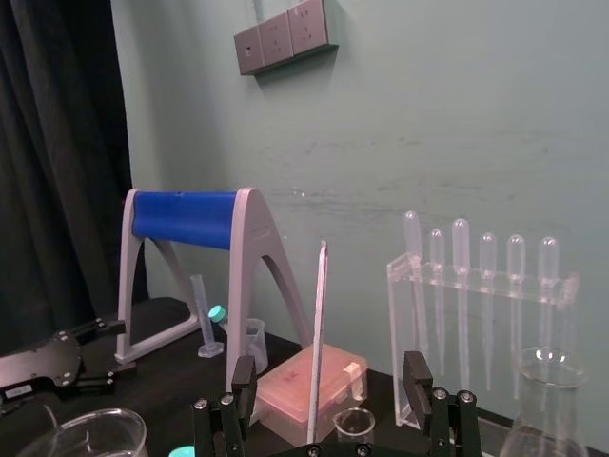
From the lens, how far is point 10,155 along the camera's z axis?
94.0cm

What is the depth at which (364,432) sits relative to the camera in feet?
1.153

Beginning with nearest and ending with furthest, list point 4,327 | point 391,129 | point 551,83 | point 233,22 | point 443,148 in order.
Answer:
1. point 551,83
2. point 443,148
3. point 391,129
4. point 233,22
5. point 4,327

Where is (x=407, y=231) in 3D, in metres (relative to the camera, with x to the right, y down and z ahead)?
(0.099, -0.003, 0.372)

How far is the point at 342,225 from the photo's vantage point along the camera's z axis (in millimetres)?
833

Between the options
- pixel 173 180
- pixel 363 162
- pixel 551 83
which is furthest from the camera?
pixel 173 180

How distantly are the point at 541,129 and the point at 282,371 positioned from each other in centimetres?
49.7

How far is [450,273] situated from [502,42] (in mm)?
398

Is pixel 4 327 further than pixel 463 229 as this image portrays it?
Yes

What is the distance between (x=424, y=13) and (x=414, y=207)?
0.324 metres

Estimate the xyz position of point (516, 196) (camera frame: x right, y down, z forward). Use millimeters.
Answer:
(327, -60, 585)

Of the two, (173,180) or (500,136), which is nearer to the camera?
(500,136)

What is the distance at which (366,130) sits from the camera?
73.2cm

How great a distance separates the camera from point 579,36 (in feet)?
1.599

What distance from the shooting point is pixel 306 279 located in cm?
95.5

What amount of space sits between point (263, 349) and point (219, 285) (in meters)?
0.715

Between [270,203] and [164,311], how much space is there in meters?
0.367

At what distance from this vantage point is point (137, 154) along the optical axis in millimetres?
1393

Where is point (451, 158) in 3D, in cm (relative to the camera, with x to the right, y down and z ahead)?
(24.4, -13.0, 63.7)

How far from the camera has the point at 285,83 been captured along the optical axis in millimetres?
836

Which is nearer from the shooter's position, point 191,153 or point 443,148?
point 443,148

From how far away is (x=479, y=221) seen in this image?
24.90 inches

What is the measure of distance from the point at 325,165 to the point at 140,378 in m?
0.537
